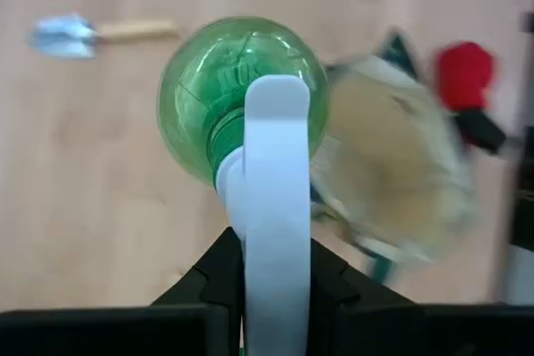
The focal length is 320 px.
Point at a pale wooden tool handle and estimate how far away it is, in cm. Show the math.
Position in the image: (121, 31)
Edges: (98, 33), (177, 27)
Size in the image = √((177 - 98)² + (33 - 27)²) = 79 px
Real size ≈ 9.3 cm
Distance = focal length · real size / size in the image = 320 · 9.3 / 79 = 37.7 cm
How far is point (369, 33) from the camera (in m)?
0.424
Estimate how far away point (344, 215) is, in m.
0.281
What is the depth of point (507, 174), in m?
0.446
